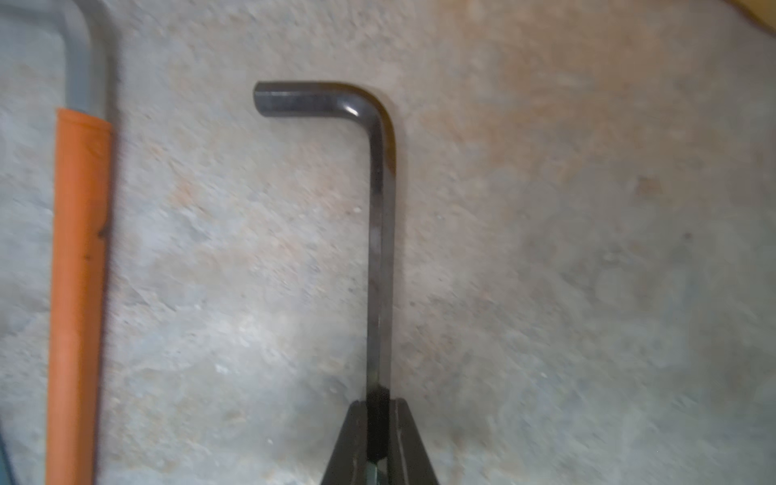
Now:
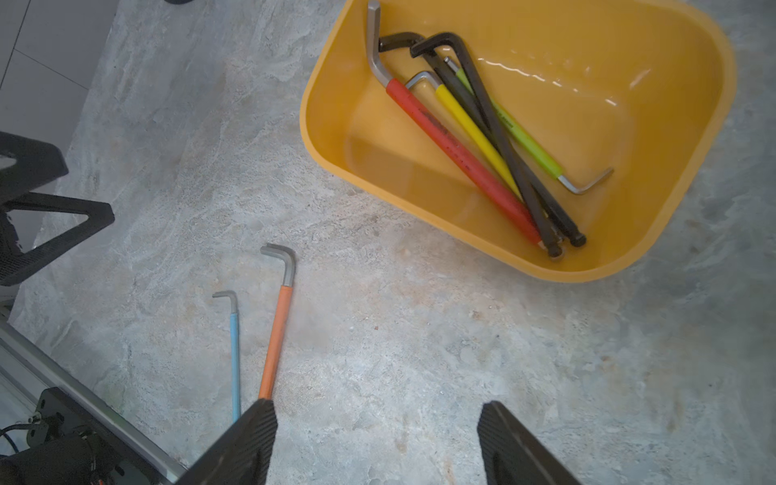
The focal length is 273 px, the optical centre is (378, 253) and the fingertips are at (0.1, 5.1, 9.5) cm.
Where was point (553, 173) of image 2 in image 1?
out of view
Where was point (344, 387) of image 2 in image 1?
[305, 388]
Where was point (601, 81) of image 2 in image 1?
out of view
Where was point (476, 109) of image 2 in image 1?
out of view
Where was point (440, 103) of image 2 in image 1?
out of view
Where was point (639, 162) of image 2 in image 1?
out of view
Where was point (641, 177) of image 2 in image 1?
out of view
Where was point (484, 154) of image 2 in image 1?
out of view
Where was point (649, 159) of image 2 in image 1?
out of view
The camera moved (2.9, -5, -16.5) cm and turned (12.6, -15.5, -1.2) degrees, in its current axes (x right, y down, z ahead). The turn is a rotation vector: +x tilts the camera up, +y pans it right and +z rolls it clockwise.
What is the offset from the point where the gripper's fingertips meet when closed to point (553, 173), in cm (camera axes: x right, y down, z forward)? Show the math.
Match in image 1: out of view, so can't triangulate
Depth: about 21.7 cm
Right of the camera: about 14.0 cm
Down from the camera: about -6.0 cm
Offset = (right, down, depth) - fingertips = (14.0, -6.0, 21.7) - (0.1, 5.1, 9.5) = (13.9, -11.1, 12.2) cm
If I closed now, would that point be between the fingertips? no
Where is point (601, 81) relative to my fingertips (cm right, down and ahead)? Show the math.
Match in image 1: out of view, so can't triangulate
Depth: about 20.8 cm
Right of the camera: about 17.1 cm
Down from the camera: about -12.3 cm
Offset = (right, down, depth) - fingertips = (17.1, -12.3, 20.8) - (0.1, 5.1, 9.5) = (17.0, -17.4, 11.3) cm
If I closed now, would that point be between the fingertips? no
